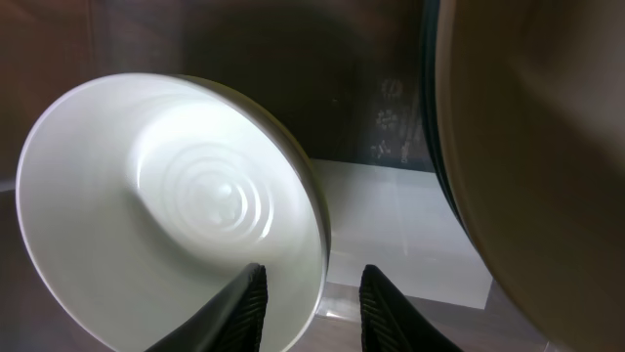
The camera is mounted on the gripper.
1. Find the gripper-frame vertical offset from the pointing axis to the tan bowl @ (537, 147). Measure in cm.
For the arm to point straight at the tan bowl @ (537, 147), its up/down shift in gripper coordinates is 2.5 centimetres up.
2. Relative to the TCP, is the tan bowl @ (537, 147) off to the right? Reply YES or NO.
YES
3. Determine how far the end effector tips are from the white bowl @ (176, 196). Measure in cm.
Measured at the fingertips, my distance to the white bowl @ (176, 196) is 10.4 centimetres.
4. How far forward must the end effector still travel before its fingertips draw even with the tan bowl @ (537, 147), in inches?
The approach-axis offset between the TCP and the tan bowl @ (537, 147) is 2.4 inches.
